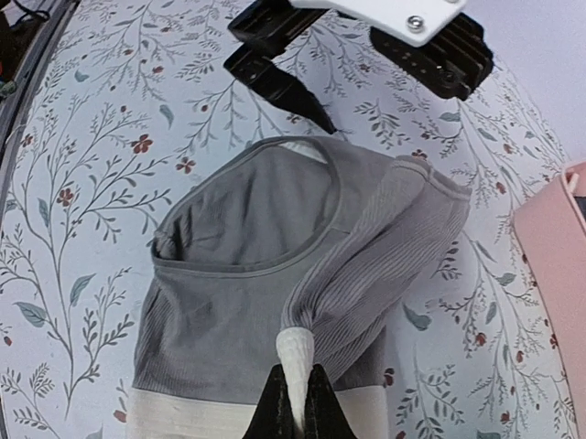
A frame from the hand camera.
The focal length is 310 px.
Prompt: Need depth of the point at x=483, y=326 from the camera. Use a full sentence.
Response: The z-distance from the camera to the point at x=483, y=326 is 21.3 cm.

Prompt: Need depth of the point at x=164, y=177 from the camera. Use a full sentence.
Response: The z-distance from the camera to the point at x=164, y=177 is 22.3 cm.

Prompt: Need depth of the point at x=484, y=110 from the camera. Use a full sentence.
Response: The z-distance from the camera to the point at x=484, y=110 is 34.0 cm.

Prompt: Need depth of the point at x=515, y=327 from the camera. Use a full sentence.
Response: The z-distance from the camera to the point at x=515, y=327 is 21.7 cm.

